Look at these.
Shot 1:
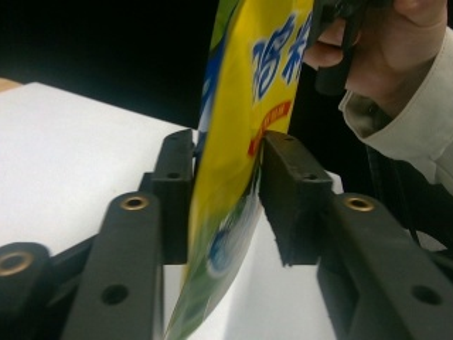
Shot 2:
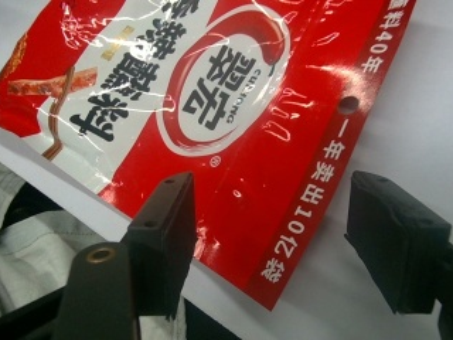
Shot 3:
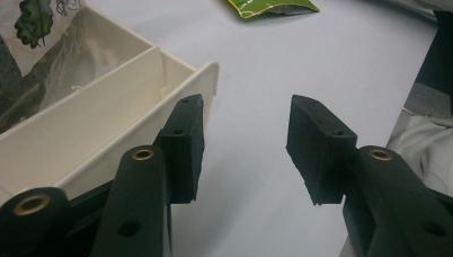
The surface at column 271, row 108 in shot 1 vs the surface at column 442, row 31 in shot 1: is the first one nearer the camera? yes
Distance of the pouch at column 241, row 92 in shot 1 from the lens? 8.8 cm
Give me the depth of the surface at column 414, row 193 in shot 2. 11.6 cm
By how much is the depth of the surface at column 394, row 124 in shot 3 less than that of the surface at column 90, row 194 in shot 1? 4.5 cm
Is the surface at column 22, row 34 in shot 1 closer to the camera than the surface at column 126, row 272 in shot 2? no
